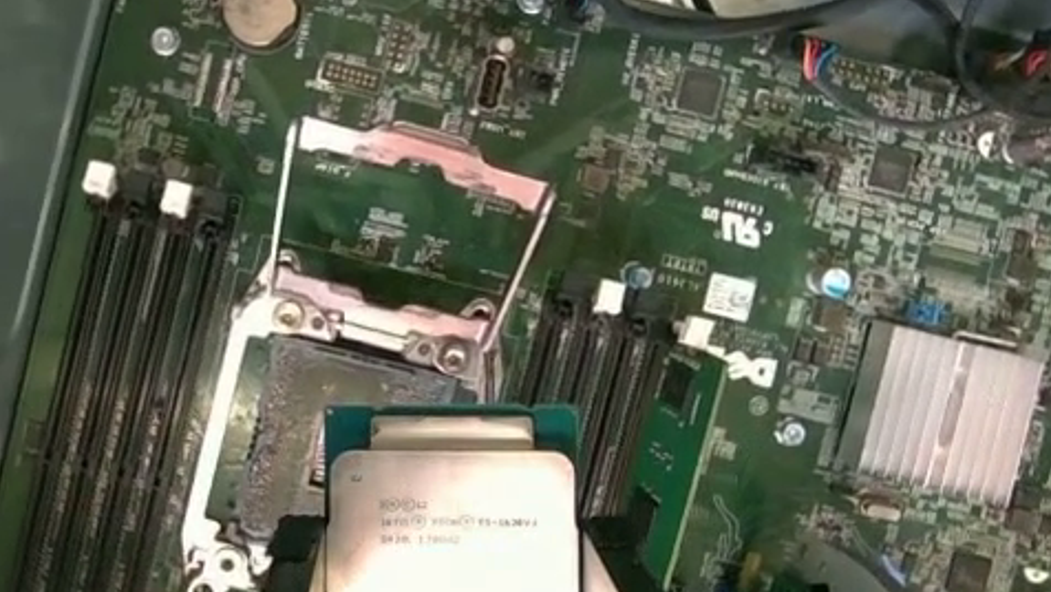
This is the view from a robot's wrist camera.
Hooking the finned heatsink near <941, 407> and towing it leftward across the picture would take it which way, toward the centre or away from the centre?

Toward the centre

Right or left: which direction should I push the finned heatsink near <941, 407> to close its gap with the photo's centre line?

Left

